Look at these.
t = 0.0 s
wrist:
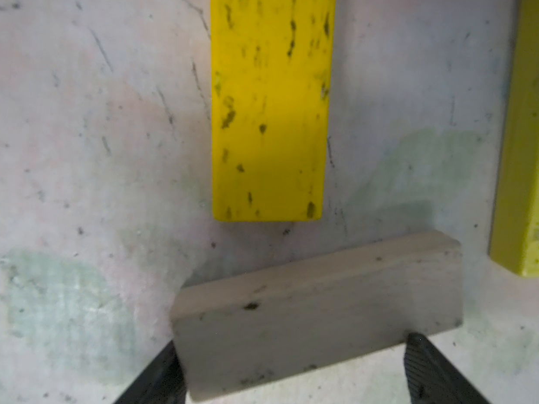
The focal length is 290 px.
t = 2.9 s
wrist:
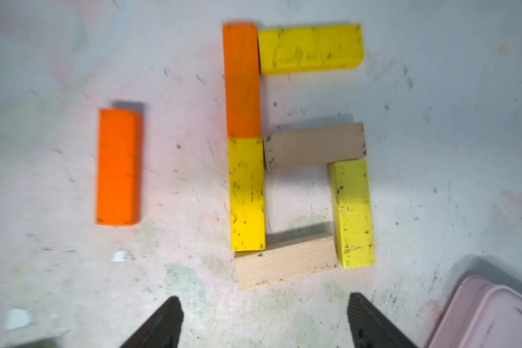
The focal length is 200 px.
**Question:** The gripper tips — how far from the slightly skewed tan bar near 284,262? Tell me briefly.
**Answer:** Roughly 8.4cm.

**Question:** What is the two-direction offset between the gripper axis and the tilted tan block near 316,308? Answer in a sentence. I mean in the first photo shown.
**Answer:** It needs 0.7cm to the right and 1.9cm up.

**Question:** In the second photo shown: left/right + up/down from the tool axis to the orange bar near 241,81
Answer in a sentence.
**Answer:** Shift it 1.7cm to the left and 8.5cm up.

